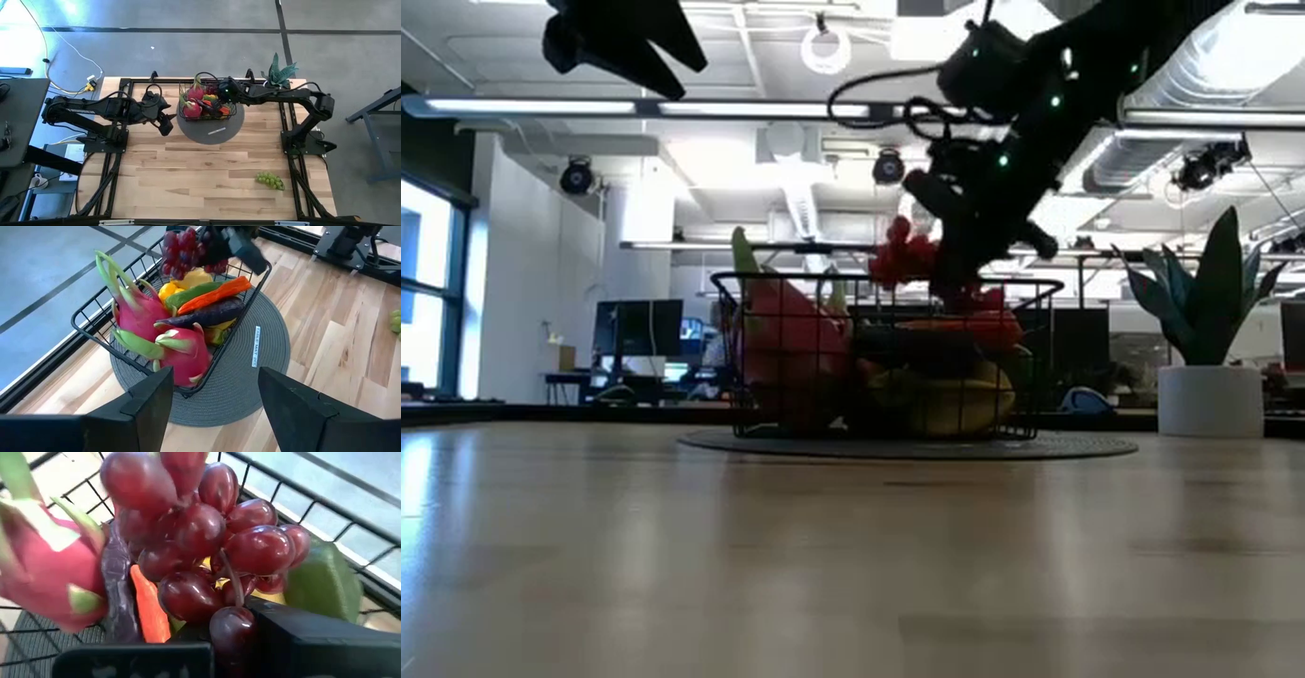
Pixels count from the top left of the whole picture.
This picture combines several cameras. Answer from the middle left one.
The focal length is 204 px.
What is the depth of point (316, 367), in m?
0.385
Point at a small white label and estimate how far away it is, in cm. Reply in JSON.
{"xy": [256, 346], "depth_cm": 40.7}
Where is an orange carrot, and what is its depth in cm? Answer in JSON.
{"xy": [215, 292], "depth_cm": 35.2}
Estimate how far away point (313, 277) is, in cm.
51.3
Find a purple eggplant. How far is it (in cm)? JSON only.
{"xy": [200, 317], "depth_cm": 33.2}
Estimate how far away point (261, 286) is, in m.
0.321
